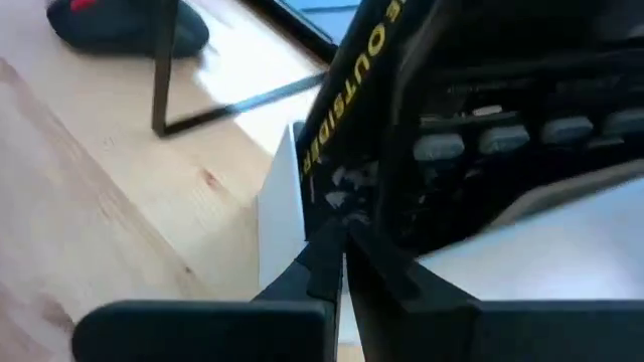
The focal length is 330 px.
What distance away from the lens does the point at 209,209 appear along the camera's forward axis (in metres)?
0.183

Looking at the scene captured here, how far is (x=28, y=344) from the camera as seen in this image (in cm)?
11.8

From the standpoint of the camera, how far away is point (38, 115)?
0.179 metres

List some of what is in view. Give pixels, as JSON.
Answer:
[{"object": "dark book", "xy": [346, 111]}]

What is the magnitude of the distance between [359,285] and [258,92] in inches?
8.72

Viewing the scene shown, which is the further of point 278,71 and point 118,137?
point 278,71

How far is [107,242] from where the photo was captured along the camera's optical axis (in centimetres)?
15.0

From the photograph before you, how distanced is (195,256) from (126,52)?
163 mm

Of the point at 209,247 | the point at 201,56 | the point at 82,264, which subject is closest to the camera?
the point at 82,264

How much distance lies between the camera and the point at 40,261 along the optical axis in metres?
0.135

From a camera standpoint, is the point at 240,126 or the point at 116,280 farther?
the point at 240,126

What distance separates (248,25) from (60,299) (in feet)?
0.968

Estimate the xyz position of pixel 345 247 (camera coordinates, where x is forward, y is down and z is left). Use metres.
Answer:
(0.090, 0.018, -0.007)

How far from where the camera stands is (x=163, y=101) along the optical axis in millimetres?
178

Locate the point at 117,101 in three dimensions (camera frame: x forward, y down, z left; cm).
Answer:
(20.7, -5.1, 13.0)

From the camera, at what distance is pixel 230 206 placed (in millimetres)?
190

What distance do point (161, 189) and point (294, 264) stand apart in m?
0.135

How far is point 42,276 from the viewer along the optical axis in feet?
0.435
